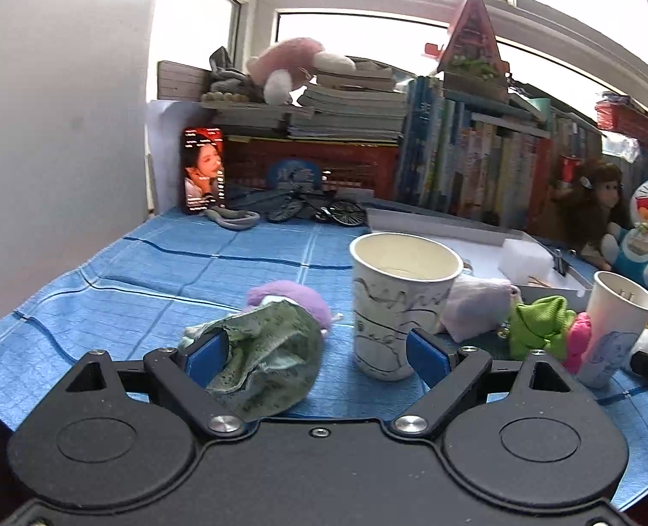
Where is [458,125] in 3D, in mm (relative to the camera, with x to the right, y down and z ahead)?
(279, -284, 575)

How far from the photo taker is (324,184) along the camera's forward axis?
1.989 ft

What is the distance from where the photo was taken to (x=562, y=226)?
1.880 ft

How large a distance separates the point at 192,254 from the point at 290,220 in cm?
19.2

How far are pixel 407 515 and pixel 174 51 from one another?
0.665 meters

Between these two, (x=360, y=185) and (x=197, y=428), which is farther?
(x=360, y=185)

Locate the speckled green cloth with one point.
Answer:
(270, 357)

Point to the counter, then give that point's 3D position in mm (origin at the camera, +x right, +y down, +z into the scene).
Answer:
(151, 293), at (-171, 31, 283)

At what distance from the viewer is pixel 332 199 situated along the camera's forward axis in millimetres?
581

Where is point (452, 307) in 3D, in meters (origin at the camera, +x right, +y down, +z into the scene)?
(0.110, 0.039, 0.256)

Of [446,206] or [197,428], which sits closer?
[197,428]

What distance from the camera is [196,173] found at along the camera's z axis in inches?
21.00

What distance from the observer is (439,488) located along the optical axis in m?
0.042

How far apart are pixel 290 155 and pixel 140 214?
0.301 metres

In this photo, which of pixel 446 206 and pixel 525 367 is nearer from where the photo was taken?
pixel 525 367

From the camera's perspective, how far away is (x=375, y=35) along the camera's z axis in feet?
2.249

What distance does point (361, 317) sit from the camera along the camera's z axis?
21.2 cm

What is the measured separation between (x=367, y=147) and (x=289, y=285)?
0.396m

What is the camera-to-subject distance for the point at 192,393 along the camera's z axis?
0.231 feet

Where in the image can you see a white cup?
[401, 310]
